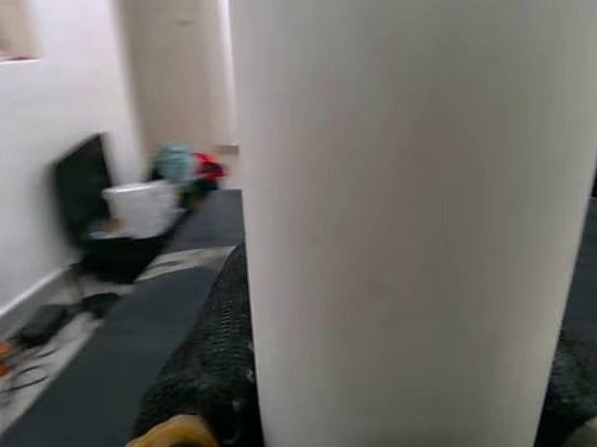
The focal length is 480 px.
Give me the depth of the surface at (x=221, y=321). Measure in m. 0.067 m
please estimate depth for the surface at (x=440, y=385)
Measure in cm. 5.2 cm
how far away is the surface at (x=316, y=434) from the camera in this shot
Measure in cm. 5.4 cm
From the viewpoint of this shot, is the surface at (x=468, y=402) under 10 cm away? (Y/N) Y
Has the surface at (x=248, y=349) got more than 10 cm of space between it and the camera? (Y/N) N
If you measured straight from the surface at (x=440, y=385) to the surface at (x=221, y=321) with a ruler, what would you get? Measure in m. 0.031 m
